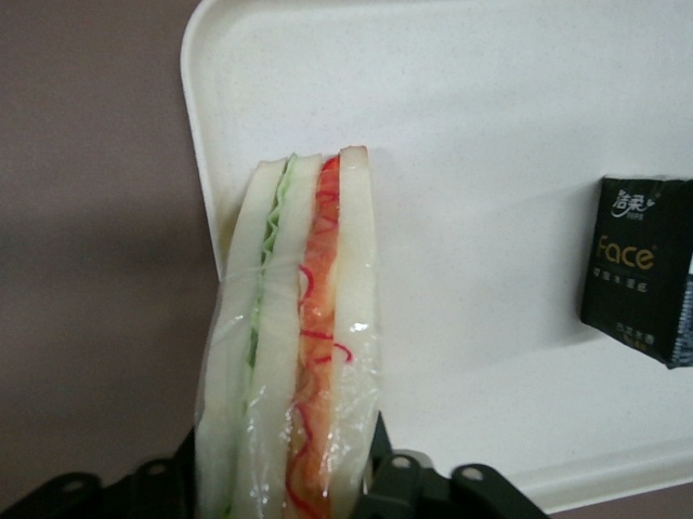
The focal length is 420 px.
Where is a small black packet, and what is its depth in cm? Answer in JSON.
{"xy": [641, 271], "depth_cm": 18.4}
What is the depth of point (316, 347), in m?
0.108
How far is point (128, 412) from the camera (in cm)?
19.8
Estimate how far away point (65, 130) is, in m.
0.171
